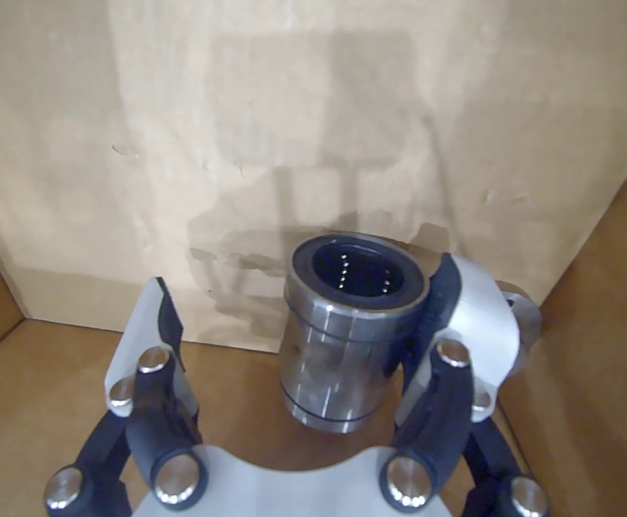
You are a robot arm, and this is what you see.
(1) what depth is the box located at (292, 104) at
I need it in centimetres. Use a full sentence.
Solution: The camera is separated from the box located at (292, 104) by 10.5 cm.
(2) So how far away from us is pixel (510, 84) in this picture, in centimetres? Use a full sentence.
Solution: The distance between the lens and pixel (510, 84) is 9.8 cm.
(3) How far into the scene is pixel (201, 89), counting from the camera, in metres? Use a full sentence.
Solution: The estimated depth of pixel (201, 89) from the camera is 0.104 m.
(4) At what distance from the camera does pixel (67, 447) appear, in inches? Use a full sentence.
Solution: The camera sees pixel (67, 447) at a depth of 4.7 in.
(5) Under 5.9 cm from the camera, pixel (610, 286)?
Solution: no
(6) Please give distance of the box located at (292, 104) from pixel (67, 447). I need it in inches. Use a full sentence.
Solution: The distance separating the box located at (292, 104) and pixel (67, 447) is roughly 6.6 in.
